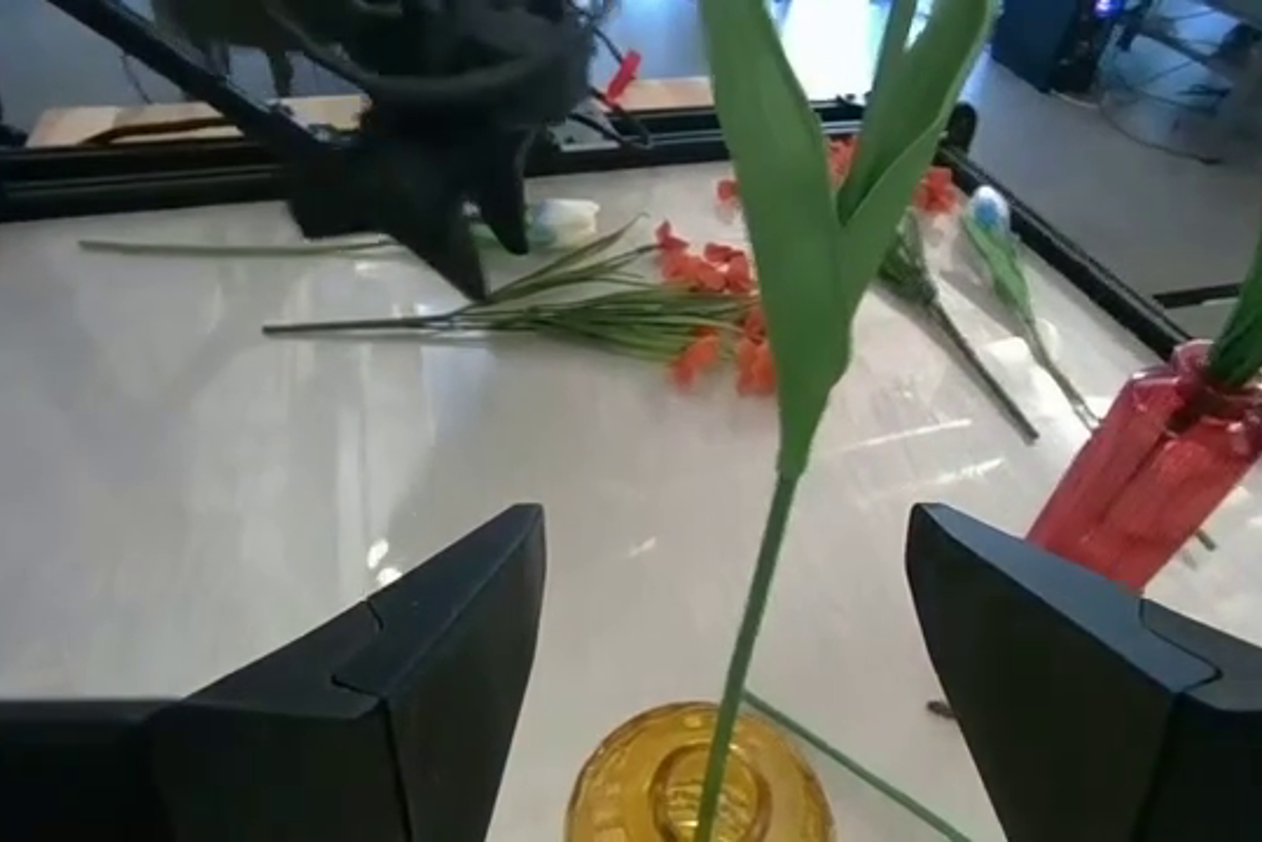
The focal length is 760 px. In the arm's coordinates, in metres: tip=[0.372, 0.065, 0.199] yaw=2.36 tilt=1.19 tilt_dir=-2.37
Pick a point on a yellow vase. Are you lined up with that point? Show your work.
Yellow vase: at (634, 805)
Spot straight below the gripper: (696, 823)
Gap right in the image: about -0.016 m
Gap up in the image: about 0.007 m
Image right, in the arm's axes = (cos(yaw), sin(yaw)) = (cos(2.36), sin(2.36)) = (-0.710, 0.704)
Image up, in the arm's axes = (-sin(yaw), cos(yaw)) = (-0.704, -0.710)
Move = gap right * image right + gap up * image up = -0.016 * (-0.710, 0.704) + 0.007 * (-0.704, -0.710) = (0.006, -0.016) m
Goal = tip + move = (0.372, 0.065) + (0.006, -0.016) = (0.378, 0.049) m
Distance to move = sqrt(0.006^2 + (-0.016)^2) = 0.017 m
Lined up (within 0.02 m)? 0.017 < 0.02, so yes
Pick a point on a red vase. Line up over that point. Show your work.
Red vase: at (1174, 447)
Spot straight below the gripper: (696, 823)
Gap right in the image: about 0.177 m
Gap up in the image: about 0.129 m
Image right, in the arm's axes = (cos(yaw), sin(yaw)) = (cos(2.36), sin(2.36)) = (-0.710, 0.704)
Image up, in the arm's axes = (-sin(yaw), cos(yaw)) = (-0.704, -0.710)
Move = gap right * image right + gap up * image up = 0.177 * (-0.710, 0.704) + 0.129 * (-0.704, -0.710) = (-0.216, 0.033) m
Goal = tip + move = (0.372, 0.065) + (-0.216, 0.033) = (0.156, 0.098) m
Distance to move = sqrt((-0.216)^2 + 0.033^2) = 0.219 m
Lined up to begin with (within 0.02 m)? 0.219 >= 0.02, so no
